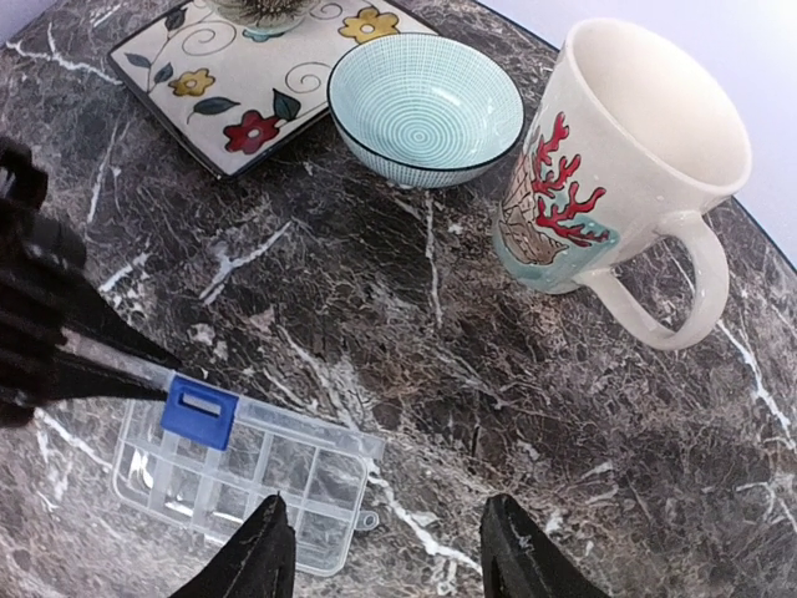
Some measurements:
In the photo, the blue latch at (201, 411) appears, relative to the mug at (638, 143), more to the left.
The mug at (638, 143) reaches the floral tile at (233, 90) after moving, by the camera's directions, 19 cm left, 10 cm up and 15 cm forward.
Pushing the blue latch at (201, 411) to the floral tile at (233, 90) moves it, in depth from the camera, farther
